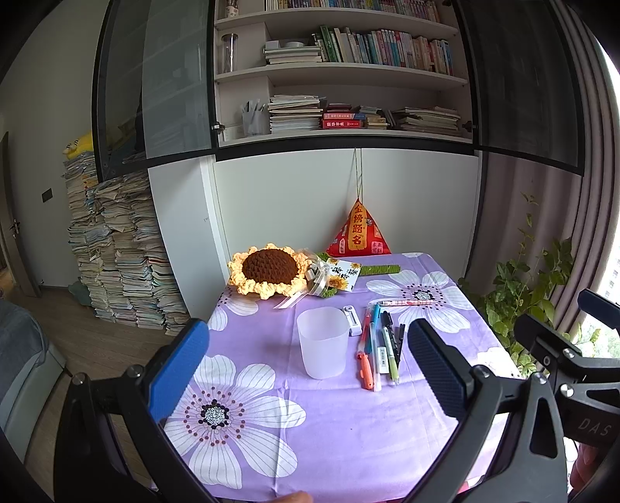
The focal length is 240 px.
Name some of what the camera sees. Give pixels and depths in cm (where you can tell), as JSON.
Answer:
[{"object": "purple flowered tablecloth", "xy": [349, 426], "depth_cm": 25.7}, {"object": "pink patterned pen", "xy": [407, 303], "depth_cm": 47.9}, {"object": "red triangular pouch", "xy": [359, 232], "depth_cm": 74.4}, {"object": "small sunflower card", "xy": [345, 276], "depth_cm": 55.9}, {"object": "frosted plastic cup", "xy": [322, 343], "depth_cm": 29.7}, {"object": "small white correction tape", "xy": [352, 319]}]

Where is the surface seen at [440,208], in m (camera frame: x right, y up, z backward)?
(0.518, 0.177, -0.847)

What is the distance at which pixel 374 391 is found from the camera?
0.304 meters

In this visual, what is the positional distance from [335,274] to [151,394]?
1.697 feet

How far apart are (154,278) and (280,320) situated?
2.903ft

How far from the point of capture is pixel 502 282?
0.562m

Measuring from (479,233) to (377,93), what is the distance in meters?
0.821

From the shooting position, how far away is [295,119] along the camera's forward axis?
0.754 meters

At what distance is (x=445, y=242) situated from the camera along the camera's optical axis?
913 millimetres

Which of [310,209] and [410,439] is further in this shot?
[310,209]

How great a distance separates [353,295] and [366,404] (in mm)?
273

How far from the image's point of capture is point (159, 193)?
0.727 meters

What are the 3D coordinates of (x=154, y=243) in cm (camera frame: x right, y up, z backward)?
(-70.5, 3.9, -89.9)

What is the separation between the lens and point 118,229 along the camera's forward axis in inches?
34.49

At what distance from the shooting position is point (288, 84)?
86.4cm

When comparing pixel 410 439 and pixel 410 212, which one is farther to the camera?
pixel 410 212

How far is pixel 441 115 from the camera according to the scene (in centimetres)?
78.5

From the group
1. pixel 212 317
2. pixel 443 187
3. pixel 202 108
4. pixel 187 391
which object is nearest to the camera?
pixel 187 391
